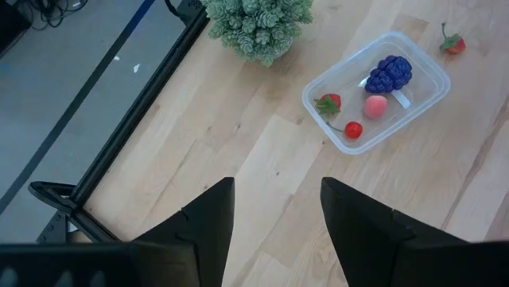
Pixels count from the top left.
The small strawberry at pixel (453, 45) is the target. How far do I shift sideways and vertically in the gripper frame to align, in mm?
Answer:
Move 281 millimeters to the right and 67 millimeters up.
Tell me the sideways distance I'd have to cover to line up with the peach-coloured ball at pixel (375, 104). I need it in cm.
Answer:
Looks like 15.9 centimeters to the right.
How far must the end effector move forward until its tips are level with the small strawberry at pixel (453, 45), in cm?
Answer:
Looks like 31.1 centimeters.
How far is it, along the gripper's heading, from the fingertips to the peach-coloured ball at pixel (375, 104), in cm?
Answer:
The peach-coloured ball at pixel (375, 104): 26.7 centimeters.
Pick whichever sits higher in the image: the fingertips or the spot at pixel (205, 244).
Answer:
The fingertips are higher in the image.
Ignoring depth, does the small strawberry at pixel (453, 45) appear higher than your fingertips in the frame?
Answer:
Yes.
